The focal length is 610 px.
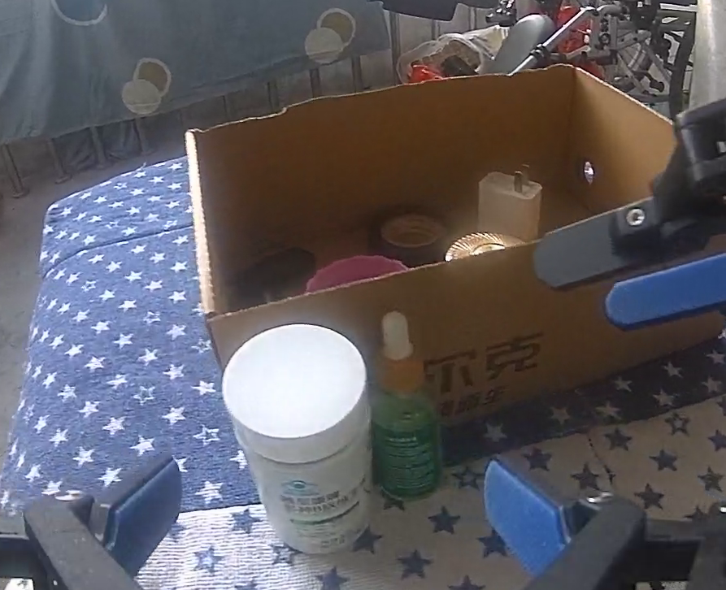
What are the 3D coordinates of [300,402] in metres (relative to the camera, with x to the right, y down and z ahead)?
(-0.022, 0.037, 0.206)

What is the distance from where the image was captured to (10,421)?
997 mm

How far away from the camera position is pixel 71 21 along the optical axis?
149.8 centimetres

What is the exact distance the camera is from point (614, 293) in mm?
213

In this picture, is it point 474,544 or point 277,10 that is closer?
point 474,544

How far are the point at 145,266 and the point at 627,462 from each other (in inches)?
15.13

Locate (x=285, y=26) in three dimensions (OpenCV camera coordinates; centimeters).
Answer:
(-23.5, -85.0, 176.7)

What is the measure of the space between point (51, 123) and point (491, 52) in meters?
1.374

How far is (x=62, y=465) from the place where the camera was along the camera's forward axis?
31.6cm

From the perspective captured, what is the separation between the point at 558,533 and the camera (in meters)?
0.098

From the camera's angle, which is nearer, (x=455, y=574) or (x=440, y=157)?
(x=455, y=574)

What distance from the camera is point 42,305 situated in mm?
476

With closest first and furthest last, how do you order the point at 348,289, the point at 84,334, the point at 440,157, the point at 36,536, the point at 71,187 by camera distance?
the point at 36,536
the point at 348,289
the point at 84,334
the point at 440,157
the point at 71,187

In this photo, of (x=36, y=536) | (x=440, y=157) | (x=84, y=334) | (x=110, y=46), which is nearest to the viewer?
(x=36, y=536)

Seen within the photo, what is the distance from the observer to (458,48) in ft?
5.888

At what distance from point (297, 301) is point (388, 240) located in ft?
0.712

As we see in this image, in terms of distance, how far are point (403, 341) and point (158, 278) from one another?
0.900ft

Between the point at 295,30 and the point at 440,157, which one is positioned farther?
the point at 295,30

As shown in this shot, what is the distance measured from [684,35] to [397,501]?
1.455 meters

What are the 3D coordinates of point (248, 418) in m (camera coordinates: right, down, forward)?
(-0.039, 0.042, 0.202)

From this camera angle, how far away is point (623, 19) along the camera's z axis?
1275 millimetres

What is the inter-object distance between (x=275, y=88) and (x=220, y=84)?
20.6 centimetres

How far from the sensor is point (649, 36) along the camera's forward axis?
4.278 feet
